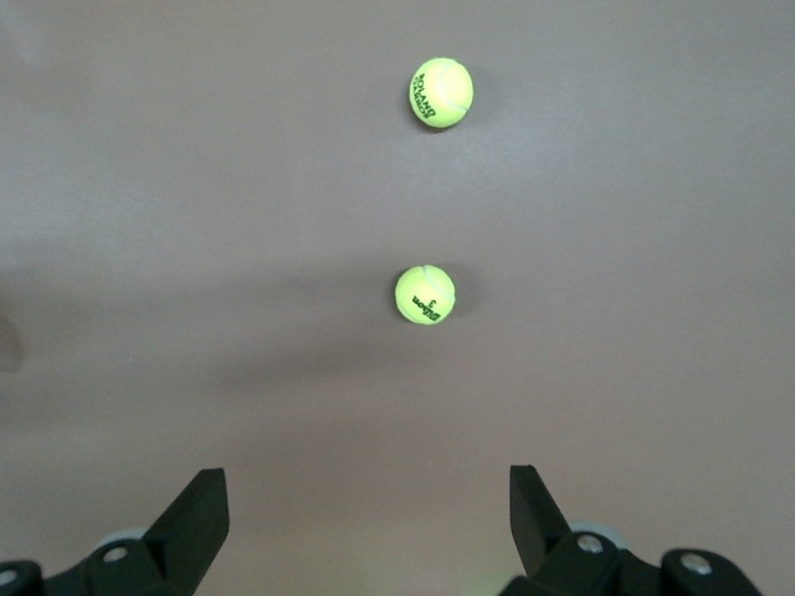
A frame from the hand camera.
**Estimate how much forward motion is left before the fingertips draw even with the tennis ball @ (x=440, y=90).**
351 mm.

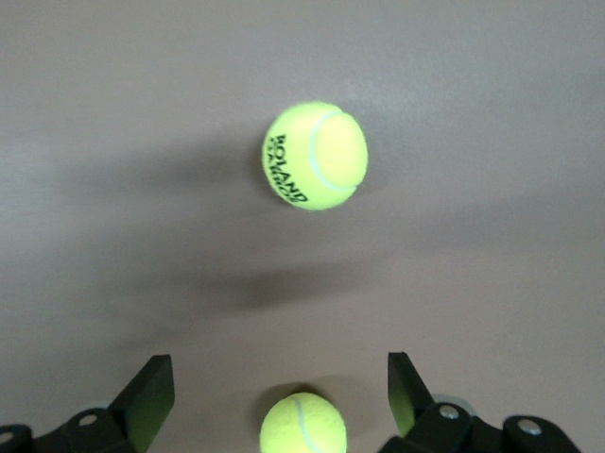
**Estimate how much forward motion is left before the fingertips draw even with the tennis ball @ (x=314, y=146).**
57 mm.

